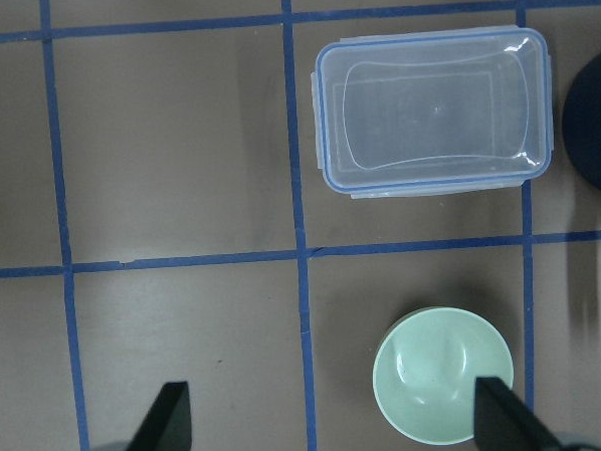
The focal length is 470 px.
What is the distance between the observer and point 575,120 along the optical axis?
467 mm

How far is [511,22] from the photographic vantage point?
474 millimetres

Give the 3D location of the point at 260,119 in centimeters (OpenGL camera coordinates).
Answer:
(-4.1, 10.9, -47.7)

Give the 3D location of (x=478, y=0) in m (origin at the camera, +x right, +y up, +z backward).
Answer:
(0.180, 0.228, -0.472)

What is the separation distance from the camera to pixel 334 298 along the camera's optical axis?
19.50 inches

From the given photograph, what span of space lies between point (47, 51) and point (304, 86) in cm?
26.2

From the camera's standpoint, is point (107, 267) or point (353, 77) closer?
point (353, 77)

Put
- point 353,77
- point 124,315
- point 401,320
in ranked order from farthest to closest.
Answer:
point 124,315 > point 401,320 > point 353,77

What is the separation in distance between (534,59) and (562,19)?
4.74 inches

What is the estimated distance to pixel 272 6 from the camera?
1.534ft

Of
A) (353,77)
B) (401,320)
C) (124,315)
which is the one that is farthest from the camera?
(124,315)

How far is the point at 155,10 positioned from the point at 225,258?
261mm

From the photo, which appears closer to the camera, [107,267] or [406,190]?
[406,190]

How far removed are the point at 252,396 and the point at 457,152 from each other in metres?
0.325

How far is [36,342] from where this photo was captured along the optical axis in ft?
1.614

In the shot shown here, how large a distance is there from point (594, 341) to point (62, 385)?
572mm

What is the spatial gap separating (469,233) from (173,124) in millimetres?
328

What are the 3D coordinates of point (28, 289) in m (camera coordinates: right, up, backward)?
(-0.285, -0.068, -0.486)

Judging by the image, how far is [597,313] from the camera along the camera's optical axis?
50.2 centimetres

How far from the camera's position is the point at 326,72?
0.399 metres

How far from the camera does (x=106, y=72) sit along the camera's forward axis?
0.470 metres

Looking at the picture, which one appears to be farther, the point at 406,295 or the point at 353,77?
the point at 406,295

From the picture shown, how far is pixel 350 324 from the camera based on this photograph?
49.8 centimetres
